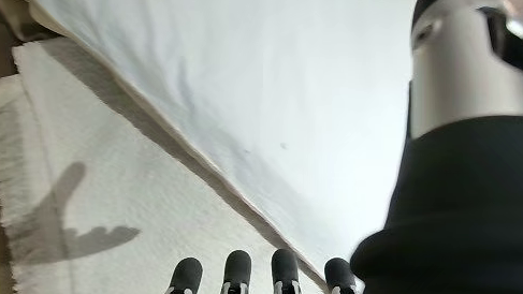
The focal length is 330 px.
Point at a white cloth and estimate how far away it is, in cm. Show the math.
Position in the image: (106, 205)
Opposite edges: (11, 245), (227, 194)
Span in pixels = sqrt((227 - 11)^2 + (245 - 194)^2) = 222 px
Actual span ≈ 23.3 cm
Distance = focal length * actual span / span in pixels = 330 * 23.3 / 222 = 34.6 cm
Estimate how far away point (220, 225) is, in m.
0.35
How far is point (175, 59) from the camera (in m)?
0.32
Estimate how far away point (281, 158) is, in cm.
33.3
